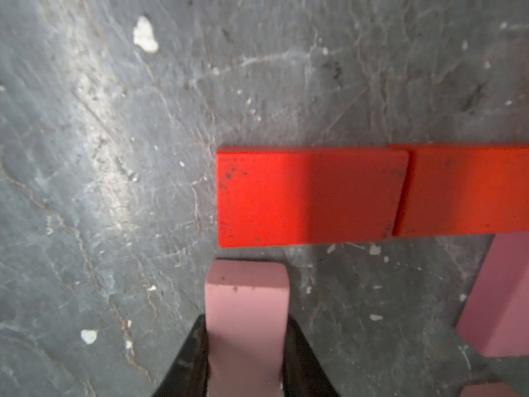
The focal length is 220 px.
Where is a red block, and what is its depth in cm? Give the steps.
Pixel: (310, 195)
Edge pixels: (217, 197), (399, 197)
Size in pixels = 399 - 217 = 182 px
Real size: about 6.1 cm
Distance from the camera = focal length * real size / size in pixels = 220 * 6.1 / 182 = 7.4 cm
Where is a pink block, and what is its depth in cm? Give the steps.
Pixel: (247, 290)
Edge pixels: (206, 328), (285, 328)
Size in pixels = 285 - 206 = 79 px
Real size: about 2.9 cm
Distance from the camera = focal length * real size / size in pixels = 220 * 2.9 / 79 = 8.1 cm
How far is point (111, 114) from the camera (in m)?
0.073
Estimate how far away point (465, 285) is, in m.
0.111
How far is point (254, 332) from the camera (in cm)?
8.1
